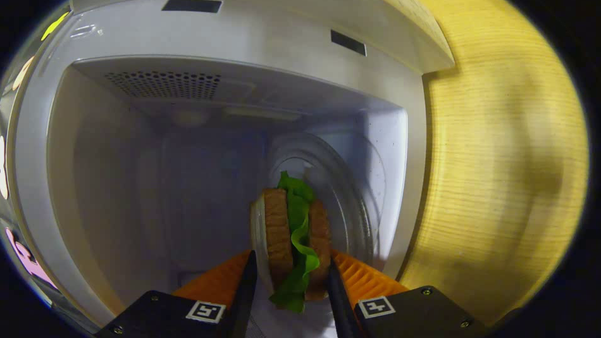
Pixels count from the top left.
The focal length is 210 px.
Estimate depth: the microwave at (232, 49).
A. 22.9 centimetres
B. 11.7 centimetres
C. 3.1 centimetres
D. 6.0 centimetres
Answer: D. 6.0 centimetres
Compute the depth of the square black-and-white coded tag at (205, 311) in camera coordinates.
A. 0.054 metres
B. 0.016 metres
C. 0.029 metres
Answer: A. 0.054 metres
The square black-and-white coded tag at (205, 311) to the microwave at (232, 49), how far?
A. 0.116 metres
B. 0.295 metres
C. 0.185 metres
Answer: A. 0.116 metres
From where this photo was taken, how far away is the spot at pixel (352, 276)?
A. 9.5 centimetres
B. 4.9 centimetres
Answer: A. 9.5 centimetres
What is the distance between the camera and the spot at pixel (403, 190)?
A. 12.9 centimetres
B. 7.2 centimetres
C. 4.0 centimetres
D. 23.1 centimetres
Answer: A. 12.9 centimetres
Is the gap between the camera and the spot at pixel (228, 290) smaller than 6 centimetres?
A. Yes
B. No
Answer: B. No
